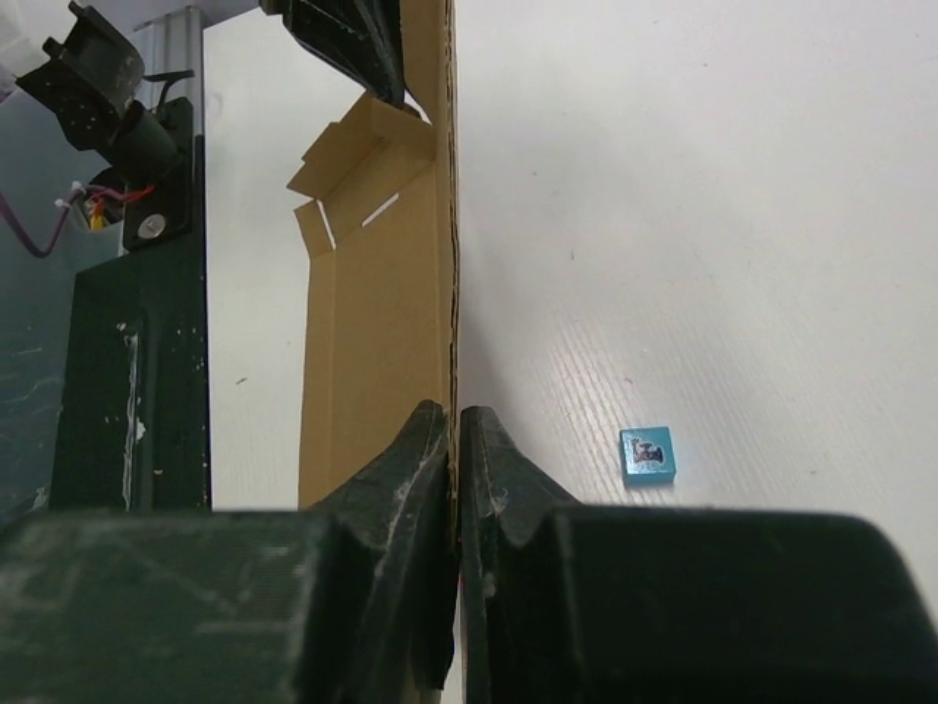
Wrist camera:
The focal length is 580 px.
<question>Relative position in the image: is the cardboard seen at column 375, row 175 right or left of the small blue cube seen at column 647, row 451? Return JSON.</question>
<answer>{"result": "left"}</answer>
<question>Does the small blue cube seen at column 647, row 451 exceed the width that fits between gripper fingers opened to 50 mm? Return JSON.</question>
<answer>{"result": false}</answer>
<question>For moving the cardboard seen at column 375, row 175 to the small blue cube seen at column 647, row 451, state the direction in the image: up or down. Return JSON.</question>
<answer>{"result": "down"}</answer>
